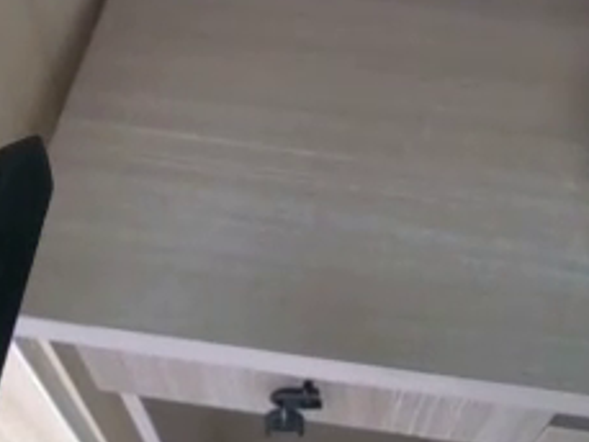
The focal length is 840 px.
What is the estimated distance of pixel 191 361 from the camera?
0.491 metres

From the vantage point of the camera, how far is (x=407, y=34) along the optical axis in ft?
1.862

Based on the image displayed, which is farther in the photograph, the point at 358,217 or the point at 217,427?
the point at 217,427

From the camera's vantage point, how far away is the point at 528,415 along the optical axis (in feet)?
1.684

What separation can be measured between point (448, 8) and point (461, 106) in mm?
87

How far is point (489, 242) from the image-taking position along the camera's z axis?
1.582ft

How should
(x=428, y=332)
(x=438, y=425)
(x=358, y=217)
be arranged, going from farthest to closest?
(x=438, y=425) > (x=358, y=217) > (x=428, y=332)

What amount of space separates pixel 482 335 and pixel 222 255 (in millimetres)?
146

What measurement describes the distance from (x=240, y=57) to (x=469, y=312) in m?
0.221

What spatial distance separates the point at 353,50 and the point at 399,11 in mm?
49

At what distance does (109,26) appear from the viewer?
0.565m

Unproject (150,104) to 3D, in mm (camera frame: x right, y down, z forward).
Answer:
(-90, -72, 530)

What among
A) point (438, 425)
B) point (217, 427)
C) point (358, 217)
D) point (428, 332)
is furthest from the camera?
point (217, 427)

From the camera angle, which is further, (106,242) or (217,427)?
(217,427)

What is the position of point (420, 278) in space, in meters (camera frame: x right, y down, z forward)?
(0.068, 0.032, 0.469)

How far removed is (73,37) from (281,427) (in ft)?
0.936

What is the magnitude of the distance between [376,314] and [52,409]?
0.378m

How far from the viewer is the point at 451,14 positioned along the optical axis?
0.579m

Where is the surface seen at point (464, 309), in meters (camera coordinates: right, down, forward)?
(0.090, 0.048, 0.460)

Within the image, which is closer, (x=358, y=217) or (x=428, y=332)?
(x=428, y=332)

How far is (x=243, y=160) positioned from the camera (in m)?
0.509

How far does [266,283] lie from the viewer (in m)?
0.466

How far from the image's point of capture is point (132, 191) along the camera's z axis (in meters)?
0.495
